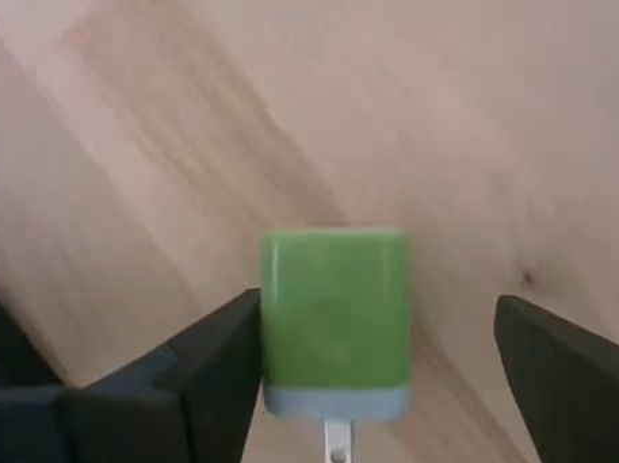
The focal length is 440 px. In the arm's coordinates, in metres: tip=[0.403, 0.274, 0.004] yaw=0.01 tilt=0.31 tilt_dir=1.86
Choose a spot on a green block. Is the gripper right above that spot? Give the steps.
Green block: pixel (333, 312)
Where the gripper would land: (391, 317)
Offset right in the image: about -0.011 m
Offset up in the image: about 0.006 m
Image right, in the arm's axes = (cos(yaw), sin(yaw)) = (cos(0.01), sin(0.01)) = (1.000, 0.010)
Image up, in the arm's axes = (-sin(yaw), cos(yaw)) = (-0.010, 1.000)
Move = offset right * image right + offset up * image up = -0.011 * (1.000, 0.010) + 0.006 * (-0.010, 1.000) = (-0.011, 0.006) m
Goal = tip + move = (0.403, 0.274) + (-0.011, 0.006) = (0.392, 0.280) m
Distance to move = sqrt((-0.011)^2 + 0.006^2) = 0.013 m
Lined up (within 0.02 m)? 0.013 < 0.02, so yes
